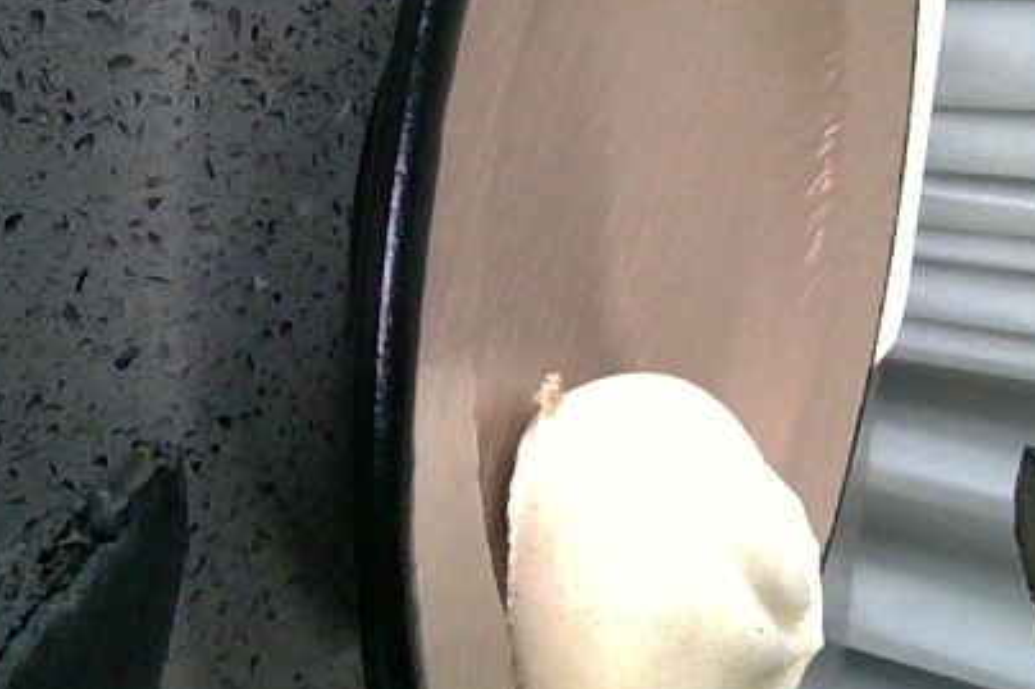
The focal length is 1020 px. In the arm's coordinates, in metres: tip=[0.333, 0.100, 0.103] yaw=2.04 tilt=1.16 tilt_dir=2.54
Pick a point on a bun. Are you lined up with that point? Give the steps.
Bun: pixel (664, 582)
Spot straight below the gripper: (179, 412)
Gap right in the picture: about 0.026 m
Gap up in the picture: about -0.020 m
Picture right, in the arm's axes = (cos(yaw), sin(yaw)) = (cos(2.04), sin(2.04)) = (-0.452, 0.892)
Picture up, in the arm's axes = (-sin(yaw), cos(yaw)) = (-0.892, -0.452)
Move = gap right * picture right + gap up * picture up = 0.026 * (-0.452, 0.892) + (-0.020) * (-0.892, -0.452) = (0.006, 0.032) m
Target = tip + move = (0.333, 0.100) + (0.006, 0.032) = (0.339, 0.132) m
Distance to move = sqrt(0.006^2 + 0.032^2) = 0.033 m
Lined up (within 0.02 m)? 0.033 >= 0.02, so no
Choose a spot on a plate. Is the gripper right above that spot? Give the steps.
Plate: pixel (677, 57)
Spot straight below the gripper: (179, 412)
Gap right in the picture: about 0.104 m
Gap up in the picture: about 0.053 m
Picture right, in the arm's axes = (cos(yaw), sin(yaw)) = (cos(2.04), sin(2.04)) = (-0.452, 0.892)
Picture up, in the arm's axes = (-sin(yaw), cos(yaw)) = (-0.892, -0.452)
Move = gap right * picture right + gap up * picture up = 0.104 * (-0.452, 0.892) + 0.053 * (-0.892, -0.452) = (-0.094, 0.069) m
Target = tip + move = (0.333, 0.100) + (-0.094, 0.069) = (0.239, 0.169) m
Distance to move = sqrt((-0.094)^2 + 0.069^2) = 0.117 m
Lined up (within 0.02 m)? 0.117 >= 0.02, so no
